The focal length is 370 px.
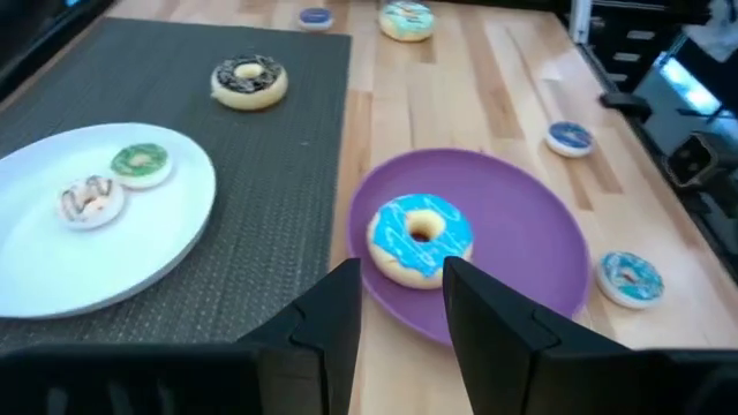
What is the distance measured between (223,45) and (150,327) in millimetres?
397

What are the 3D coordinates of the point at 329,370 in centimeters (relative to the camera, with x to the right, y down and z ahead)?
(-0.7, 2.8, 6.6)

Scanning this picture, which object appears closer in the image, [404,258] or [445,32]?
[404,258]

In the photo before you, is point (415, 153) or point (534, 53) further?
point (534, 53)

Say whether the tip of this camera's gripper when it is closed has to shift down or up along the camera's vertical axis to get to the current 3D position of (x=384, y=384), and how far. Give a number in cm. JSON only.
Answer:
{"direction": "down", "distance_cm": 9.5}

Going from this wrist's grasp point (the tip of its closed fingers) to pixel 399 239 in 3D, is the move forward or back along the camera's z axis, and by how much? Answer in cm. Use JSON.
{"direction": "forward", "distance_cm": 17.2}

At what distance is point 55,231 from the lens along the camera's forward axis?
29.5cm

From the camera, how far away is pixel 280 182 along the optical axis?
352 millimetres

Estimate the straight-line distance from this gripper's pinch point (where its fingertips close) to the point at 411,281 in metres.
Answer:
0.166

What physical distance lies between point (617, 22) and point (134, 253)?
2.696ft

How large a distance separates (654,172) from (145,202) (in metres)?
0.513

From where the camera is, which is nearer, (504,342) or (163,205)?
(504,342)

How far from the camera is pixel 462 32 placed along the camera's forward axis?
0.583m

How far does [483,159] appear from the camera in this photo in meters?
0.360

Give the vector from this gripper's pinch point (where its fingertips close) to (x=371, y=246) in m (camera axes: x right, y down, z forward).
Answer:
(-0.010, 0.007, 0.175)

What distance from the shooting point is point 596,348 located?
5.7 cm

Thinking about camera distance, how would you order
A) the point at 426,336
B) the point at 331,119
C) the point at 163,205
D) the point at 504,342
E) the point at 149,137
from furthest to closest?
the point at 331,119, the point at 149,137, the point at 163,205, the point at 426,336, the point at 504,342

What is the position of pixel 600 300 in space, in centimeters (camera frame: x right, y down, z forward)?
(18.4, 7.1, 29.9)

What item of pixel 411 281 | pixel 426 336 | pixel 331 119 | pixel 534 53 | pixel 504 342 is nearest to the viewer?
pixel 504 342

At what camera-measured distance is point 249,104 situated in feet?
1.328

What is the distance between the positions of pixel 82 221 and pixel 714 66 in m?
2.971

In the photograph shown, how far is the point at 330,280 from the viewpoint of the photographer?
0.087 metres

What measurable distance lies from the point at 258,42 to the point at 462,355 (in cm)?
53.7

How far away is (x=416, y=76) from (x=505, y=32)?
216 mm

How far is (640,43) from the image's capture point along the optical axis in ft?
2.272

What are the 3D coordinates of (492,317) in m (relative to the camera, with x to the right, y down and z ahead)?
(0.023, 0.020, 0.070)

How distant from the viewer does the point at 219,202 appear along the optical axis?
0.332m
